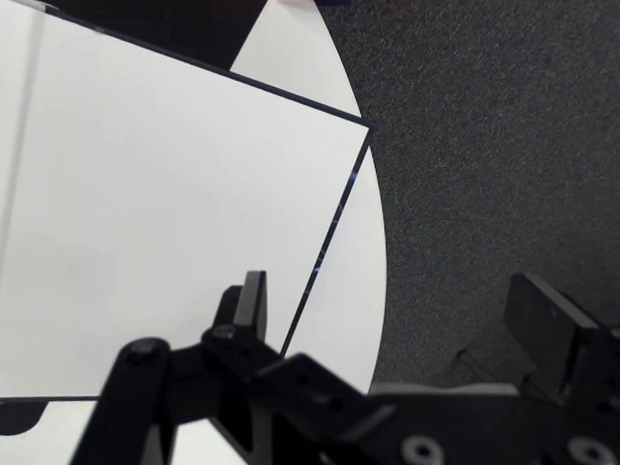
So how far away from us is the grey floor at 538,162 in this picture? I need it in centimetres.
163 cm.

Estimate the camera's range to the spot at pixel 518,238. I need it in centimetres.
179 cm.

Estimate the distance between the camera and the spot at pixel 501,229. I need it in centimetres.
171 cm.

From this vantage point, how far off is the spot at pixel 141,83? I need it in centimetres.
23 cm.

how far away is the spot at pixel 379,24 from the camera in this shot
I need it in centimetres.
110 cm.

